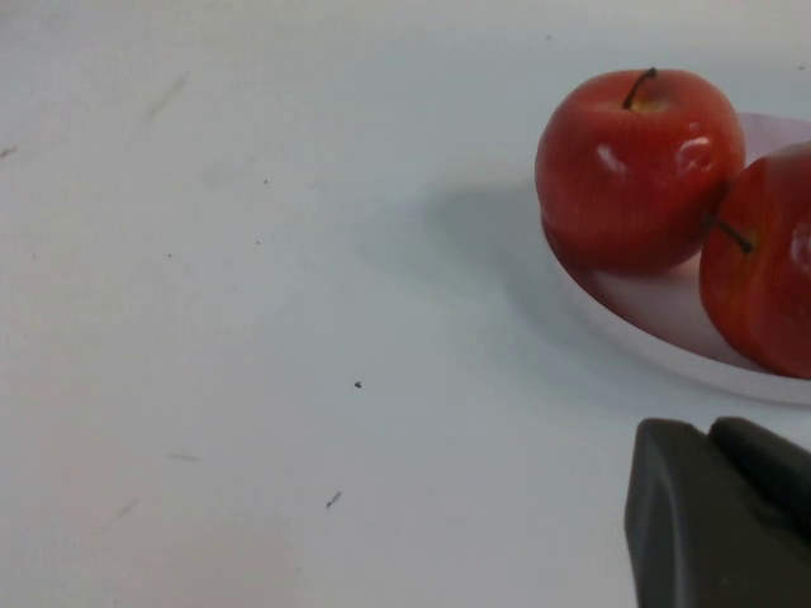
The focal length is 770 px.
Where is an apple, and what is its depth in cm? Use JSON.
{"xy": [640, 157], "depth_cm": 27.8}
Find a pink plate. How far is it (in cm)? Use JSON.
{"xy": [654, 317], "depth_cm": 30.8}
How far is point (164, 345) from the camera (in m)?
0.316
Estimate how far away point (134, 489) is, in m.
0.263
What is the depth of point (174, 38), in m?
0.547
